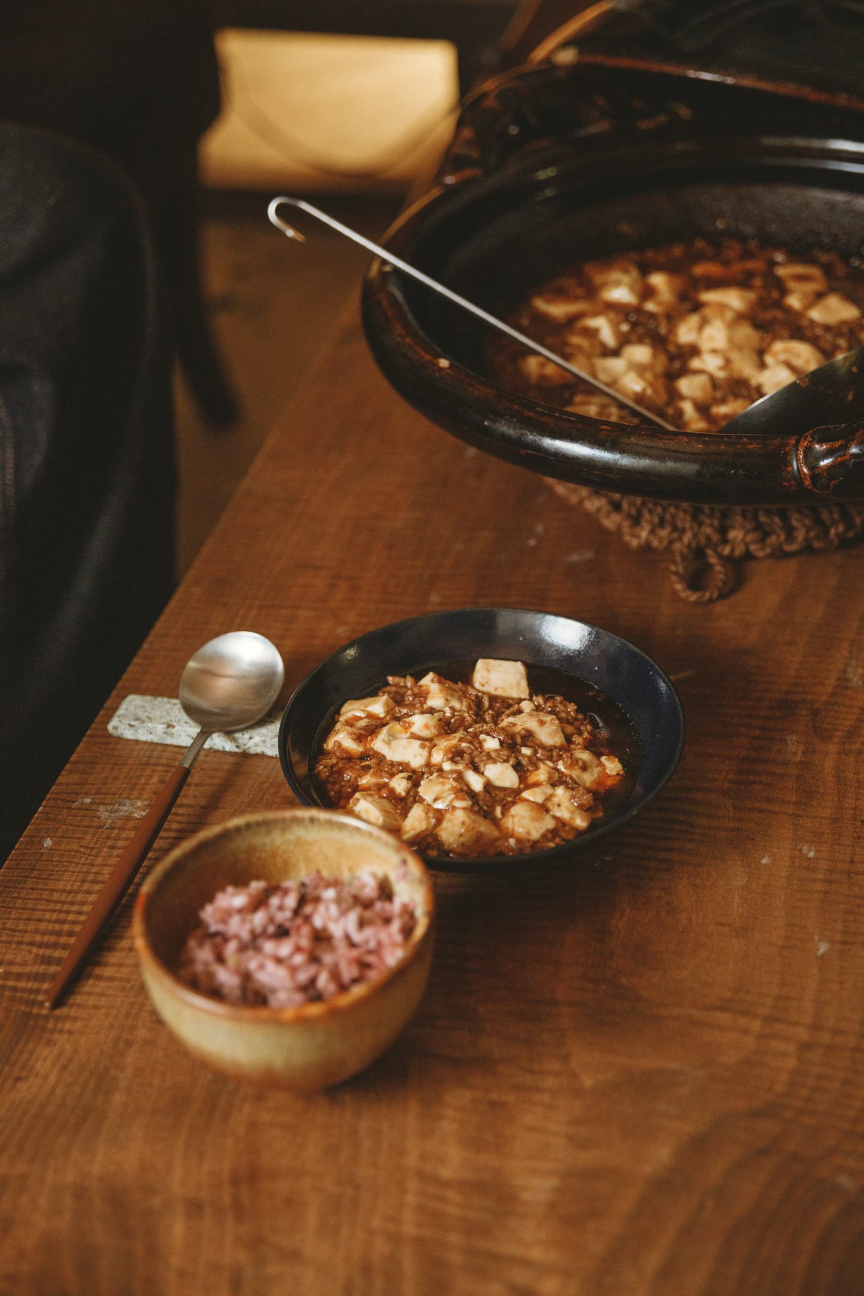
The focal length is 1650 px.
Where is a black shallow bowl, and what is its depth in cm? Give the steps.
Location: (504, 643)
Edge pixels: (294, 690), (679, 705)
Size in the image = √((679 - 294)² + (705 - 690)²) = 385 px
Physical size ≈ 16.7 cm
Distance from the camera = focal length × physical size / size in the image = 1650 × 16.7 / 385 = 71.6 cm
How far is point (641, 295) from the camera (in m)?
0.891
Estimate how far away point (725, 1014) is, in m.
0.621
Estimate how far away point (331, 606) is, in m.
0.811
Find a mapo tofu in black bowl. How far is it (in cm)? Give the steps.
Location: (485, 732)
Edge pixels: (283, 736), (683, 732)
Size in the image = √((683 - 283)² + (736 - 732)²) = 400 px
Physical size ≈ 16.6 cm
Distance from the camera = focal length × physical size / size in the image = 1650 × 16.6 / 400 = 68.5 cm
